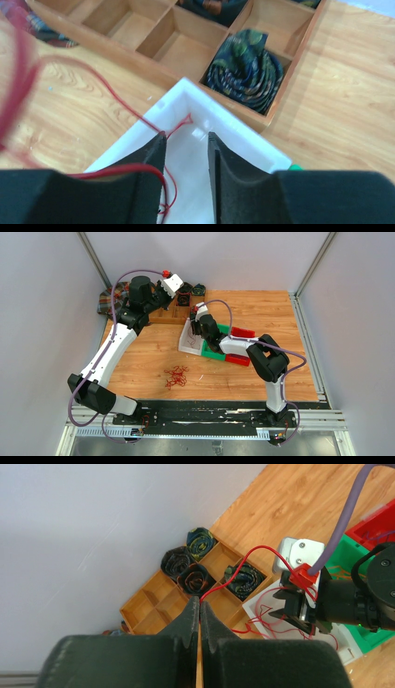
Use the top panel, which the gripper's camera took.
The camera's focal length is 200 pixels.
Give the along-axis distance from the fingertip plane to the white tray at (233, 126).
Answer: 2.0 cm.
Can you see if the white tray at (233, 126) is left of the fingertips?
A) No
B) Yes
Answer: A
